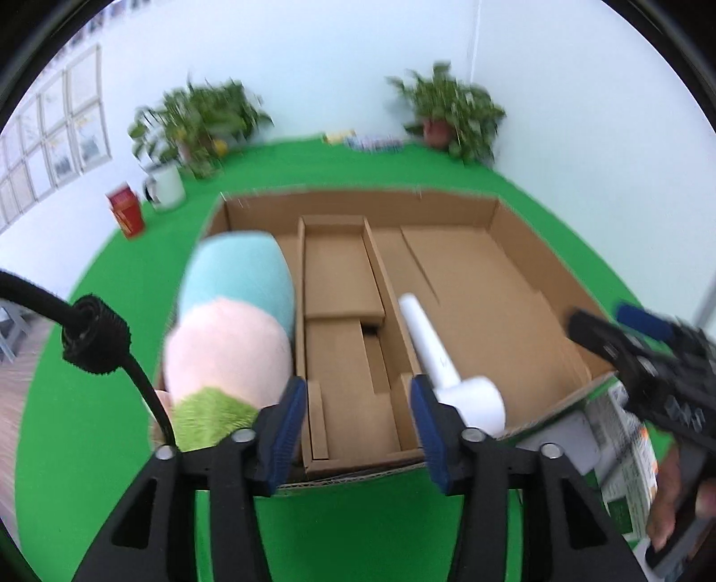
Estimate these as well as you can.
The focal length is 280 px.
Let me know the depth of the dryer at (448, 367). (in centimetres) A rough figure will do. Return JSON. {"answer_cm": 22}
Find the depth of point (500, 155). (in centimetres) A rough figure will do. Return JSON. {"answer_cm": 75}
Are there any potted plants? Yes, there are.
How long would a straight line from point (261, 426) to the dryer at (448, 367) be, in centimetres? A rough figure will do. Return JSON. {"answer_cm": 18}
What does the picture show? A gripper reaches toward an open cardboard box holding a colorful plush item and a white handled object, on a green table with plants and a mug behind it.
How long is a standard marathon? About 42.2 kilometres
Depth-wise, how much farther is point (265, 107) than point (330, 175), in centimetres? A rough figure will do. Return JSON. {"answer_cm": 14}
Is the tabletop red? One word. No
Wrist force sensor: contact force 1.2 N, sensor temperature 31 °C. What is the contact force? The contact force is 1.2 N.
